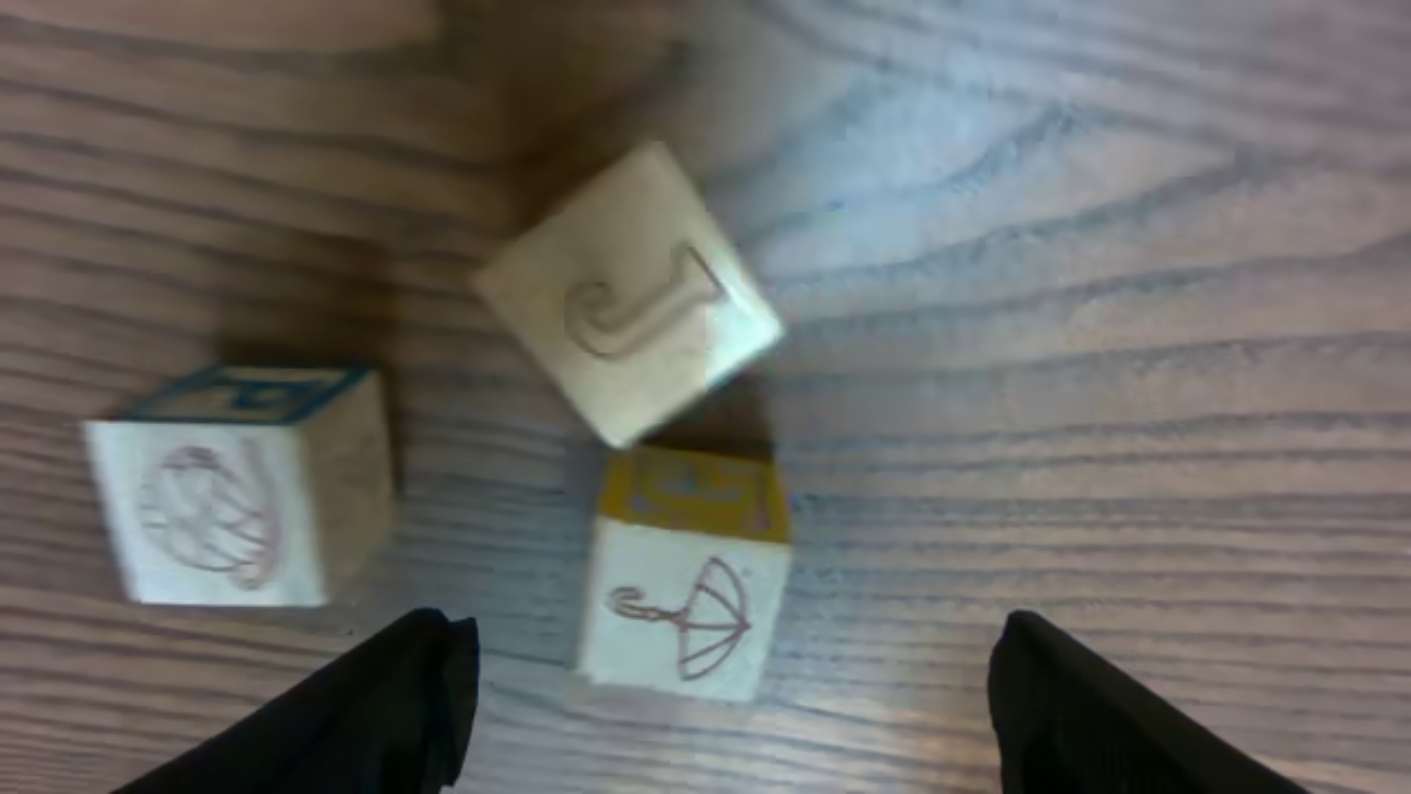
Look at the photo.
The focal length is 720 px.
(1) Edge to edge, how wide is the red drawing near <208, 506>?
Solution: 2.0 cm.
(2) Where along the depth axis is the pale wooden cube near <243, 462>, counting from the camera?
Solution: 10.0 cm.
